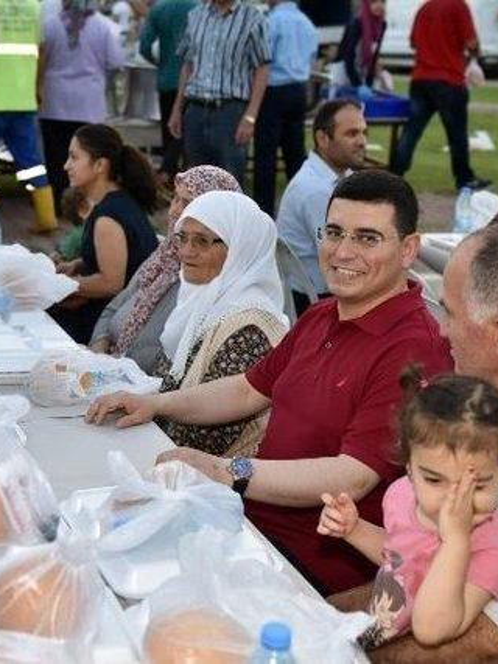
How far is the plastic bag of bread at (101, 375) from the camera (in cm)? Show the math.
Opposite edges: (33, 402), (159, 379)
Actual size: about 35.1 cm
Size in pixels = sqrt((159 - 33)^2 + (402 - 379)^2) = 128 px
Focal length: about 1150 px
Depth = focal length * actual size / size in pixels = 1150 * 35.1 / 128 = 315.4 cm
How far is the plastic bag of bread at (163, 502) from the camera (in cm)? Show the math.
Opposite edges: (109, 519), (244, 519)
Actual size: about 25.4 cm
Size in pixels = 244 - 109 = 135 px
Depth = focal length * actual size / size in pixels = 1150 * 25.4 / 135 = 216.4 cm
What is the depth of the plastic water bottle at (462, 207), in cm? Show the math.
Opposite edges: (463, 187), (460, 233)
Actual size: about 25.0 cm
Size in pixels = sqrt((463 - 460)^2 + (233 - 187)^2) = 46 px
Depth = focal length * actual size / size in pixels = 1150 * 25.0 / 46 = 625.0 cm
